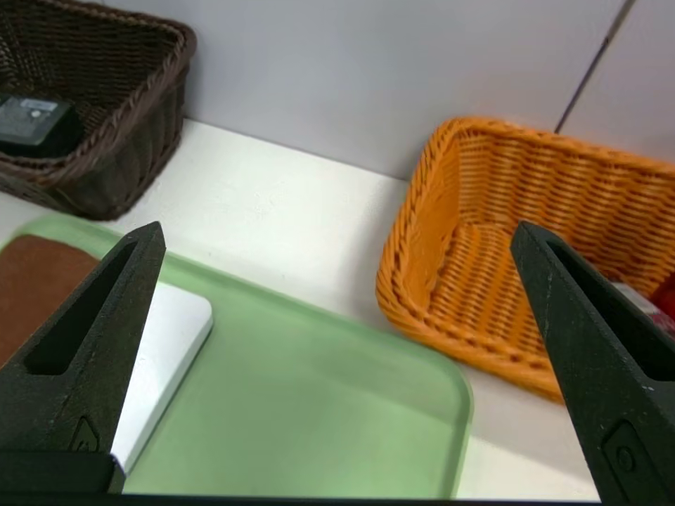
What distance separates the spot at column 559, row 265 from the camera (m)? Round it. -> Approximately 0.11 m.
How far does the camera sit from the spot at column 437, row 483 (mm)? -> Approximately 279 mm.
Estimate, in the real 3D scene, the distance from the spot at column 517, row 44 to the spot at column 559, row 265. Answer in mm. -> Approximately 257 mm.
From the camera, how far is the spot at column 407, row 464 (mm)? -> Approximately 284 mm.
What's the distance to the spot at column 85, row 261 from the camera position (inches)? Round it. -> Approximately 12 in.
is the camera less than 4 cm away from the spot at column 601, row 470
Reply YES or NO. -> NO.
